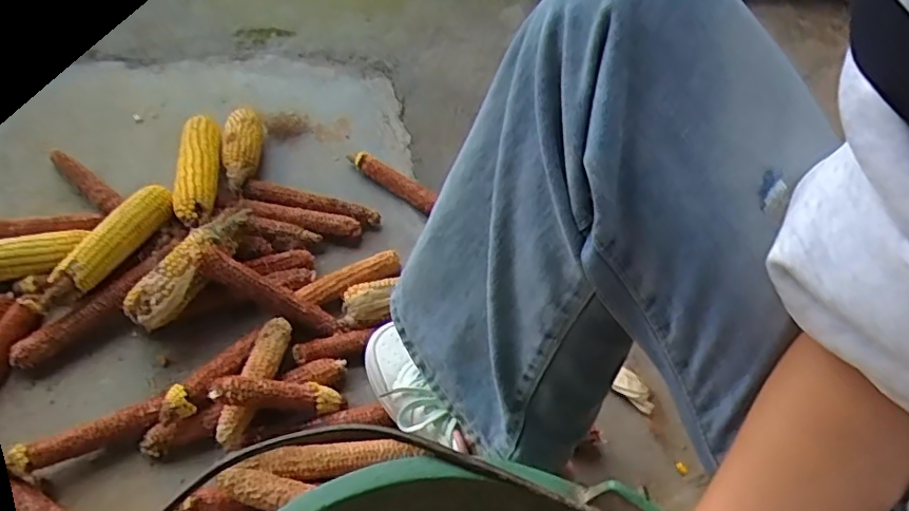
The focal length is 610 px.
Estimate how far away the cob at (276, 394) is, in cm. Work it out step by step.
Edges: (210, 389), (345, 400)
Physical span ≈ 12.6 cm
Apparent span = sqrt((345 - 210)^2 + (400 - 389)^2) = 135 px
Distance = focal length * physical span / apparent span = 610 * 12.6 / 135 = 56.9 cm
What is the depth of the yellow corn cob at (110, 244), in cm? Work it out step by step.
Edges: (71, 279), (168, 188)
Physical span ≈ 14.7 cm
Apparent span = sqrt((168 - 71)^2 + (279 - 188)^2) = 133 px
Distance = focal length * physical span / apparent span = 610 * 14.7 / 133 = 67.4 cm
